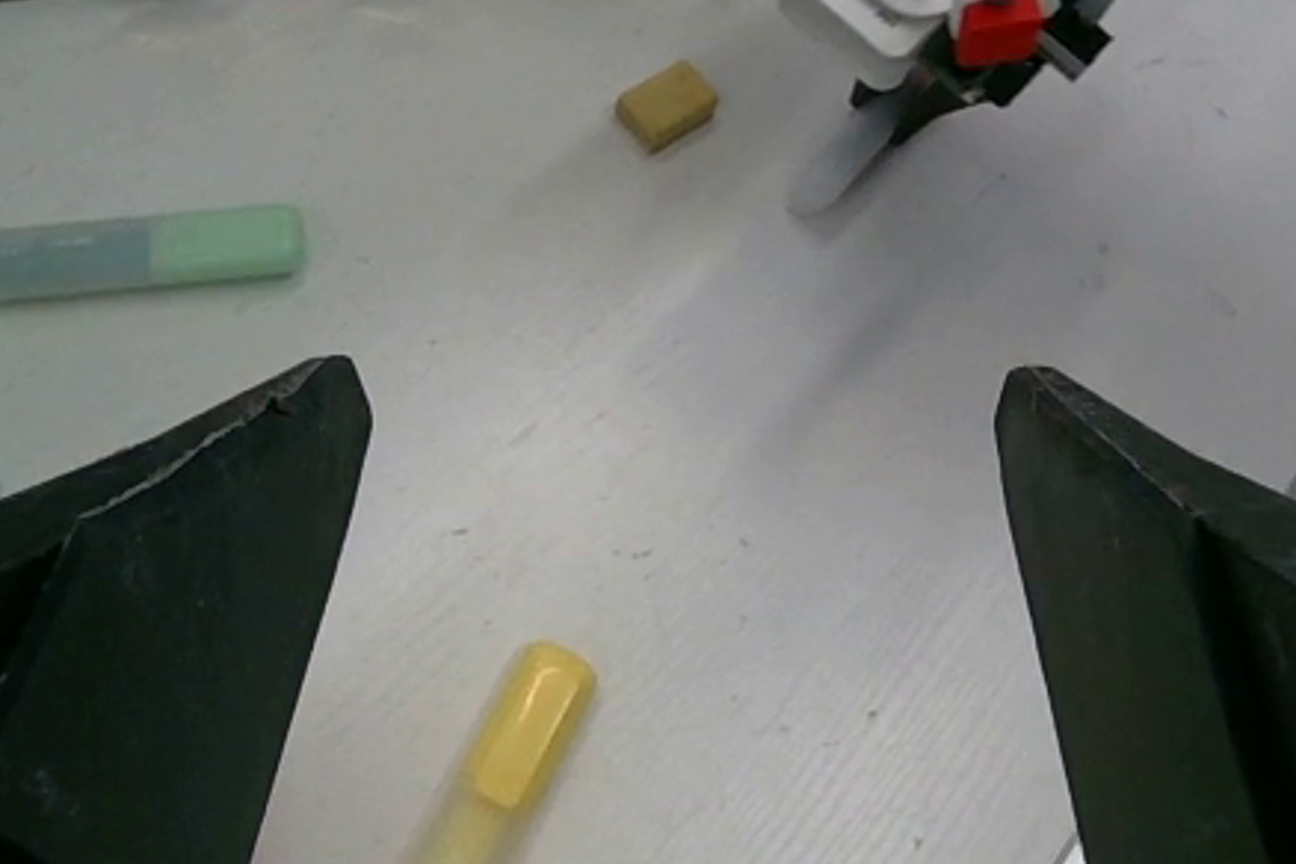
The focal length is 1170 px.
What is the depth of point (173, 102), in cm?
40.6
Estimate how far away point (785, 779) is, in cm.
34.5
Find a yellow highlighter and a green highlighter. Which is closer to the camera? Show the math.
Yellow highlighter: pixel (480, 747), depth ≈ 32.2 cm
Green highlighter: pixel (90, 255), depth ≈ 36.1 cm
Compare the depths: 32.2 < 36.1
Answer: yellow highlighter
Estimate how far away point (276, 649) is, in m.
0.124
